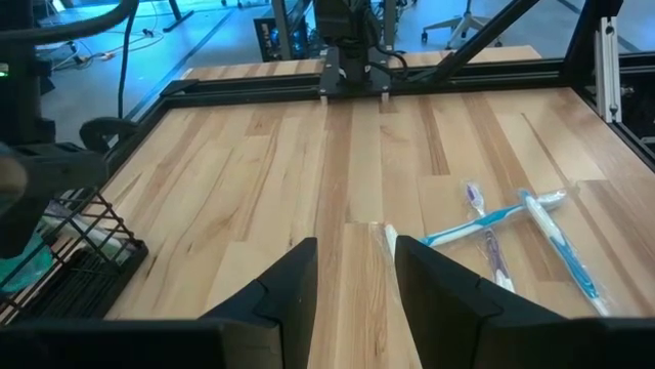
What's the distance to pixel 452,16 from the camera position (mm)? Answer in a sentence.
The distance from the camera to pixel 452,16 comes out to 3069 mm.
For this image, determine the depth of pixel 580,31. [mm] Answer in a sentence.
Pixel 580,31 sits 495 mm from the camera.
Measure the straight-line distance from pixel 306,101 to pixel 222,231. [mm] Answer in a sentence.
The distance separating pixel 306,101 and pixel 222,231 is roughly 304 mm.
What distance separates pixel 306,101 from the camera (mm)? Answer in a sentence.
Looking through the camera, pixel 306,101 is about 600 mm away.
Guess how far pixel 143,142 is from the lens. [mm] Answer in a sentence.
Pixel 143,142 lies at roughly 555 mm from the camera.
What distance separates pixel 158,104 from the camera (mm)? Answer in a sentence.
The range from the camera to pixel 158,104 is 623 mm.
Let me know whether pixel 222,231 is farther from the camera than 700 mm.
No.
